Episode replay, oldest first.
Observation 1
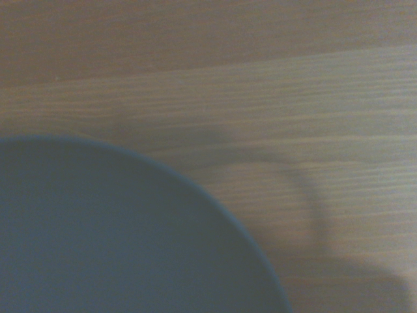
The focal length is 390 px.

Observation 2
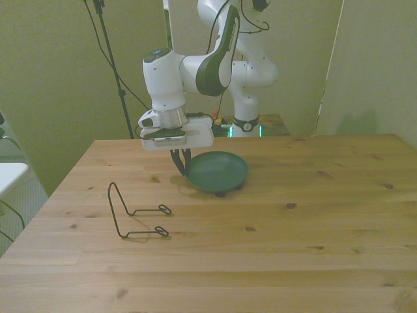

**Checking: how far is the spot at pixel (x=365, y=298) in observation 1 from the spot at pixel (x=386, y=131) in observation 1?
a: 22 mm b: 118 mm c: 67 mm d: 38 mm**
c

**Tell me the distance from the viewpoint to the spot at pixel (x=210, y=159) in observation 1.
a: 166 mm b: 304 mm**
a

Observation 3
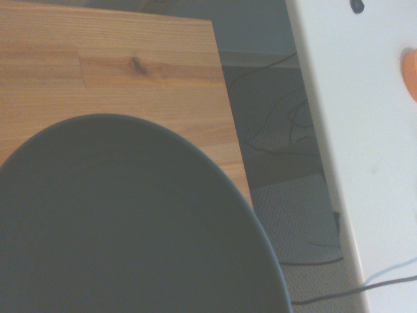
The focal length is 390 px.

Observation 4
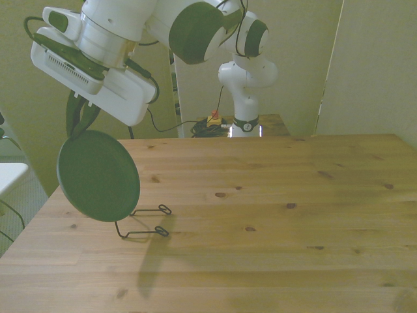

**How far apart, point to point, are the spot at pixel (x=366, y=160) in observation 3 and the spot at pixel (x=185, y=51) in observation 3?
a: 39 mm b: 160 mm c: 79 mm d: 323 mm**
d

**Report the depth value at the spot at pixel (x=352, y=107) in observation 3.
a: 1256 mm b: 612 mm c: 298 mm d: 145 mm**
b

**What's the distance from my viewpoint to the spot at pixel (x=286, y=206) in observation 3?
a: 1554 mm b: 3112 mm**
a

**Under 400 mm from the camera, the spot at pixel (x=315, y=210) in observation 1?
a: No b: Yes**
b

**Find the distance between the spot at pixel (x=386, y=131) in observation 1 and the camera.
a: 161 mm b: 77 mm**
a

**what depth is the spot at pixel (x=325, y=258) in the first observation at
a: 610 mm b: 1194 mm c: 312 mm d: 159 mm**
d

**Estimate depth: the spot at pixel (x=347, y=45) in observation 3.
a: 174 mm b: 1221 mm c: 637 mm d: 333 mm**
c

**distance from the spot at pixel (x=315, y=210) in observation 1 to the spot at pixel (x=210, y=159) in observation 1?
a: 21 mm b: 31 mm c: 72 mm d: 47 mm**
d

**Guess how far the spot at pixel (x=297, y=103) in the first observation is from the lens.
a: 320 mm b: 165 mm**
b

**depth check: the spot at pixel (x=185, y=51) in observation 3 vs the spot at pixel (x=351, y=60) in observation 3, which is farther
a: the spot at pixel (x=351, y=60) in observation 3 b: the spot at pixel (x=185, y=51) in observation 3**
a

